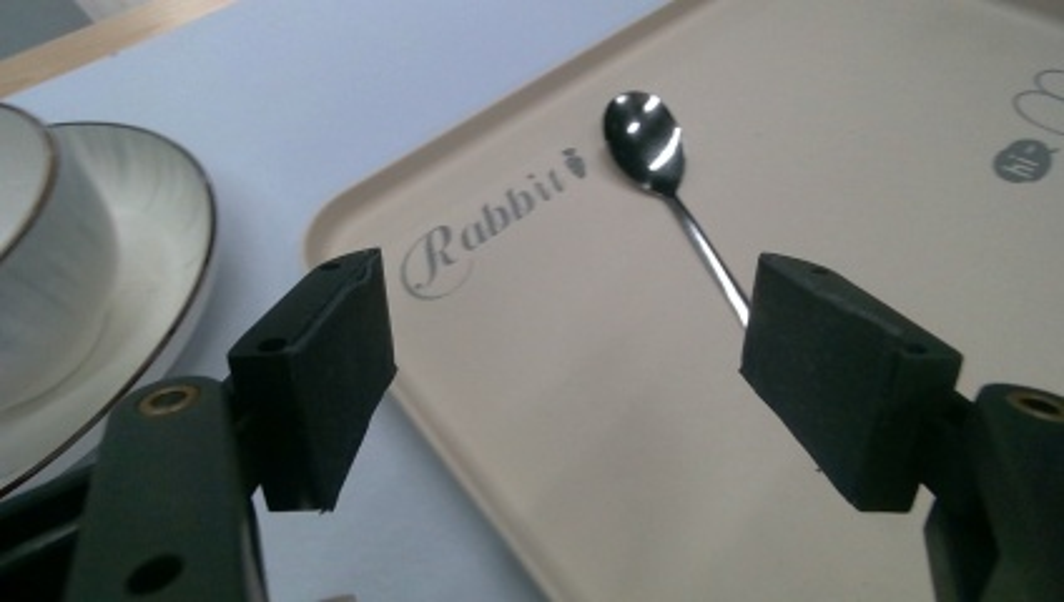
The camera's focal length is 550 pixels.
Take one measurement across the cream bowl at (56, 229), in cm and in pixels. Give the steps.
Actual size ~ 7.7 cm
Edges: (58, 141), (58, 382)
Size in the image = 382 - 141 = 241 px
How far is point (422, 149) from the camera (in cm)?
24.3
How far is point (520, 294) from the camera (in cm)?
20.8
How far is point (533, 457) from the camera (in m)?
0.174
